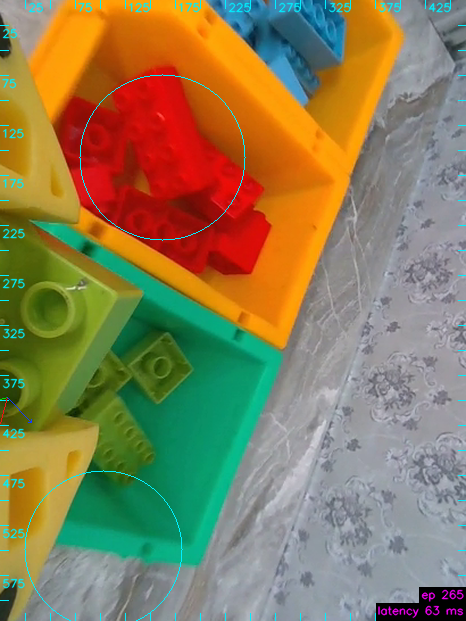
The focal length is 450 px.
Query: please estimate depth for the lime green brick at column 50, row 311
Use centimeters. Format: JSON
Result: {"result_cm": 7.7}
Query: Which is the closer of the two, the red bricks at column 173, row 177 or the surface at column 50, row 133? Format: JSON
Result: {"result": "surface at column 50, row 133"}
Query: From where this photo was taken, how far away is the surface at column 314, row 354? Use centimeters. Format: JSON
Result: {"result_cm": 38.0}
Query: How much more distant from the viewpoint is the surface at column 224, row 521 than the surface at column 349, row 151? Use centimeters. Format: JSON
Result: {"result_cm": 5.2}
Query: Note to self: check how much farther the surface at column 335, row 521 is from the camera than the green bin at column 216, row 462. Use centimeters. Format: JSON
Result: {"result_cm": 13.6}
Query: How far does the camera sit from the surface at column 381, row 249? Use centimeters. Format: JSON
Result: {"result_cm": 43.0}
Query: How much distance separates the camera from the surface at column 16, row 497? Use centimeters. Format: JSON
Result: {"result_cm": 7.1}
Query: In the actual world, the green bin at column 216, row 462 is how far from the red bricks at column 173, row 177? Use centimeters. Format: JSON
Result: {"result_cm": 15.4}
